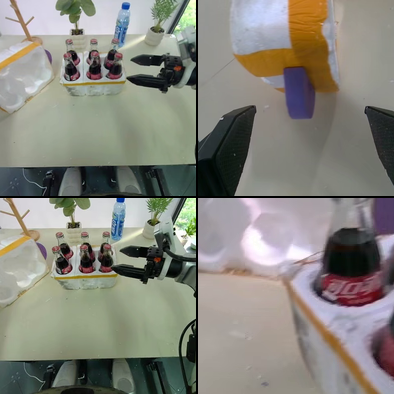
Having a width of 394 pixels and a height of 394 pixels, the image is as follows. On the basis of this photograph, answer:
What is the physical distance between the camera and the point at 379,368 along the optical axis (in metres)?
0.27

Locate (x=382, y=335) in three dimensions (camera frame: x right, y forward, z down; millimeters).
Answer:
(62, 296, 29)

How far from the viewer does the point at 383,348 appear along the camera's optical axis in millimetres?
274

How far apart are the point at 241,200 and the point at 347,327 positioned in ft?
0.77

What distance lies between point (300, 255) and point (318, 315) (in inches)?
7.58

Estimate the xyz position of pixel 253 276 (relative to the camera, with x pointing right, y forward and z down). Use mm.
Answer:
(-57, 528, -26)

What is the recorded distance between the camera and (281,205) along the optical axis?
1.501 feet

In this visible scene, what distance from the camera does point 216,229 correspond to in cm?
48.8

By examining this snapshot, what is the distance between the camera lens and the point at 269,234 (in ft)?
1.58

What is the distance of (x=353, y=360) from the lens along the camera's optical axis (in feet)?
0.90

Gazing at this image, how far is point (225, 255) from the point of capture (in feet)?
1.67

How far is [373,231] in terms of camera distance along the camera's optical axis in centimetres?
31.3

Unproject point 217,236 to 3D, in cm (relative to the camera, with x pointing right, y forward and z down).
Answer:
(-9.9, 49.4, -7.6)

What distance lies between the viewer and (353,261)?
1.010 ft
